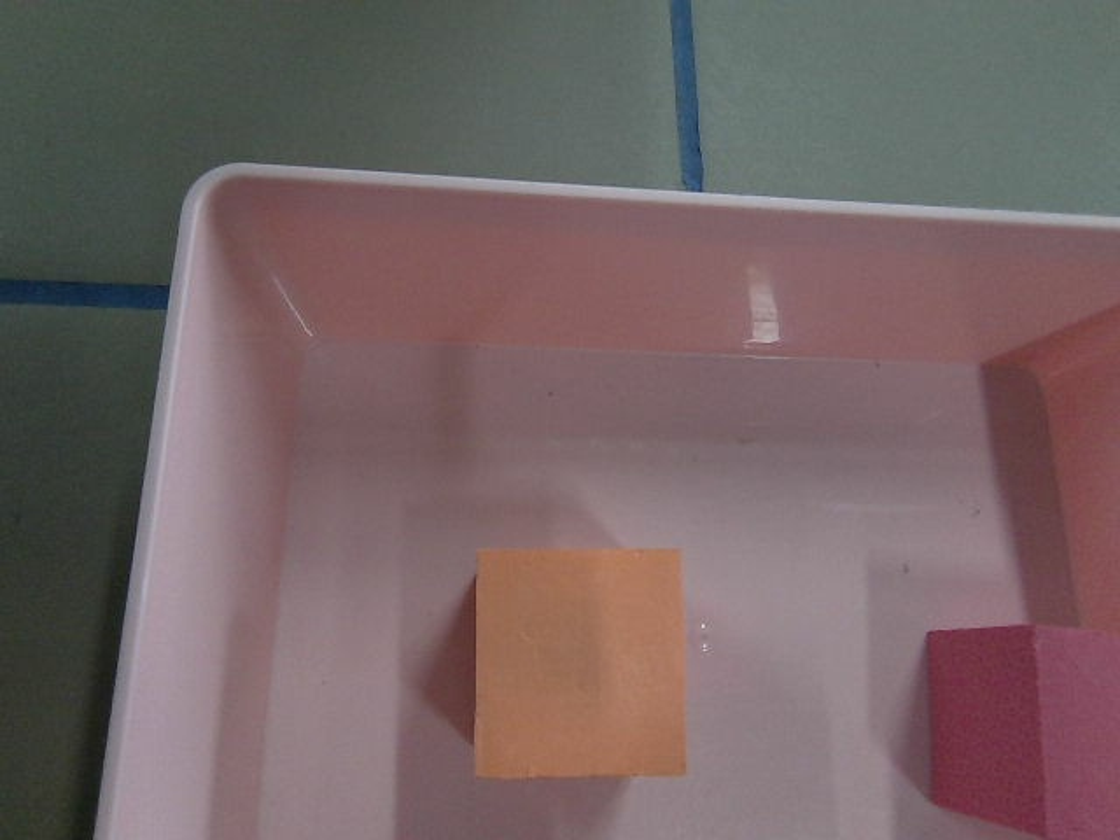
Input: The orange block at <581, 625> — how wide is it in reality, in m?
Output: About 0.060 m
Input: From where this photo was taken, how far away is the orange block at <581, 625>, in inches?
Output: About 9.3 in
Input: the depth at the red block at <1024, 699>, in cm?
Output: About 25.5 cm
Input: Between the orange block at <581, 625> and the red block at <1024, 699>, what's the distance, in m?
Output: About 0.143 m
